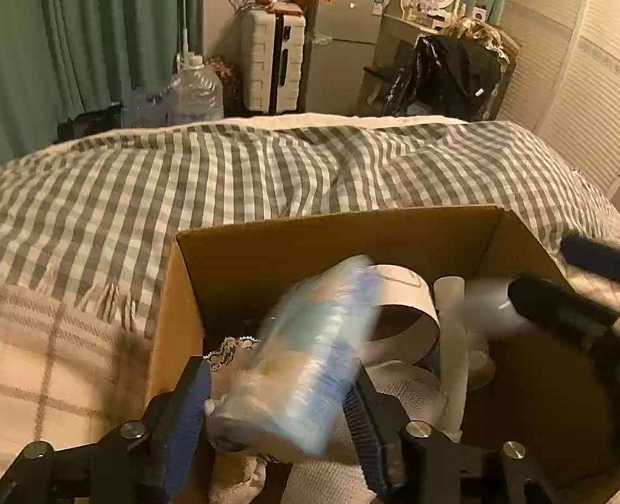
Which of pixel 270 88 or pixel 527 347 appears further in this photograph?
pixel 270 88

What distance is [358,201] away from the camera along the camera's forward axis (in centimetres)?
31.3

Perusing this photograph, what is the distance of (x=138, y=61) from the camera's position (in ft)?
5.298

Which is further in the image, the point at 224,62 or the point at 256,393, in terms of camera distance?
the point at 224,62

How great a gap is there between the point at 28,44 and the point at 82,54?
45.1 centimetres

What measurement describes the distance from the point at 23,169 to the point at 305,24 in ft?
5.616

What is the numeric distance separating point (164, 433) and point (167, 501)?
0.70 inches

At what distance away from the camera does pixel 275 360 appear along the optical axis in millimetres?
96

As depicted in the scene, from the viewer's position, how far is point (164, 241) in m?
0.244

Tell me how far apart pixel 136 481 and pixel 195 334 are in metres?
0.135

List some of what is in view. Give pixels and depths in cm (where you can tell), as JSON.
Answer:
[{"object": "white curved band", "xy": [408, 300]}, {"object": "white mesh cloth", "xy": [325, 503]}, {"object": "blue tissue pack", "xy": [303, 360], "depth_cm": 9.3}, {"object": "grey checked duvet", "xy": [188, 183], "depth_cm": 28.4}, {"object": "open cardboard box", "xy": [441, 233], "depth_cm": 20.3}]

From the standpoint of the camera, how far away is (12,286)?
150 mm

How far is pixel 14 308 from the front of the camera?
142 mm

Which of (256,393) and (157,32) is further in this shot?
(157,32)

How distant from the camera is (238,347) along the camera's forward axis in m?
0.184

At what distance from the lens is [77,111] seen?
162.5 centimetres

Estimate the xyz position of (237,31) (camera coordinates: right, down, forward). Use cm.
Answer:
(-39.3, -133.8, 169.1)

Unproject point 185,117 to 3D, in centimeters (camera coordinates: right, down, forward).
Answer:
(-55.1, -62.8, 139.0)
